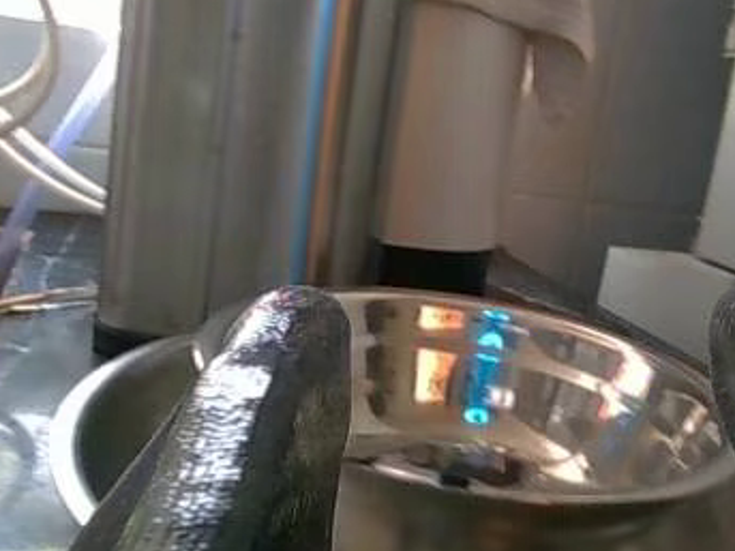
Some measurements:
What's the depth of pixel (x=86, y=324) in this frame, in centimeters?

38.7 centimeters

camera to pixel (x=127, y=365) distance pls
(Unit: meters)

0.262 meters

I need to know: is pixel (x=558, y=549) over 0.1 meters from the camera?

yes

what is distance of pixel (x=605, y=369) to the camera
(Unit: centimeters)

25.7 centimeters

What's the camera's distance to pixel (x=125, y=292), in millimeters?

353 millimeters

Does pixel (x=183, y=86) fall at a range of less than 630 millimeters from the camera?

yes

